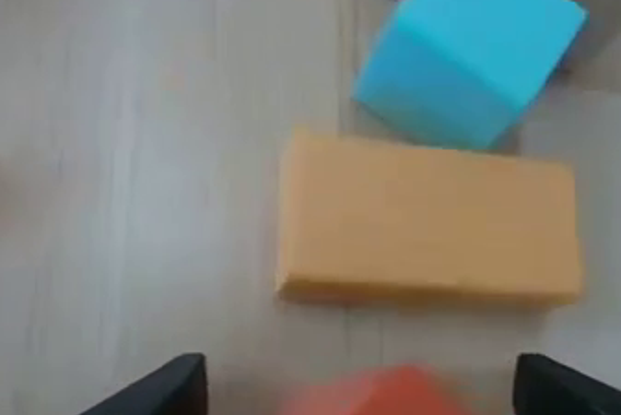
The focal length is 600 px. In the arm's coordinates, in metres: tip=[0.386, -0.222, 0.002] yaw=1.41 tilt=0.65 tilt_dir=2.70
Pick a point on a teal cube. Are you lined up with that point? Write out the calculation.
Teal cube: pixel (470, 45)
Where the gripper would land if it went straight down: (354, 389)
Error right in the picture ≈ 0.014 m
Error up in the picture ≈ 0.057 m
Picture right, in the arm's axes = (cos(yaw), sin(yaw)) = (cos(1.41), sin(1.41)) = (0.160, 0.987)
Picture up, in the arm's axes = (-sin(yaw), cos(yaw)) = (-0.987, 0.160)
Move = error right · picture right + error up · picture up = 0.014 · (0.160, 0.987) + 0.057 · (-0.987, 0.160) = (-0.054, 0.023) m
Target = tip + move = (0.386, -0.222) + (-0.054, 0.023) = (0.332, -0.199) m
Distance to move = √((-0.054)² + 0.023²) = 0.059 m
Lined up (within 0.02 m)? 0.059 ≥ 0.02, so no
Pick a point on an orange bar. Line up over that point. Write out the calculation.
Orange bar: pixel (430, 222)
Where the gripper would land if it went straight down: (354, 389)
Error right in the picture ≈ 0.010 m
Error up in the picture ≈ 0.029 m
Picture right, in the arm's axes = (cos(yaw), sin(yaw)) = (cos(1.41), sin(1.41)) = (0.160, 0.987)
Picture up, in the arm's axes = (-sin(yaw), cos(yaw)) = (-0.987, 0.160)
Move = error right · picture right + error up · picture up = 0.010 · (0.160, 0.987) + 0.029 · (-0.987, 0.160) = (-0.027, 0.015) m
Target = tip + move = (0.386, -0.222) + (-0.027, 0.015) = (0.359, -0.207) m
Distance to move = √((-0.027)² + 0.015²) = 0.031 m
Lined up before moving (within 0.02 m)? 0.031 ≥ 0.02, so no
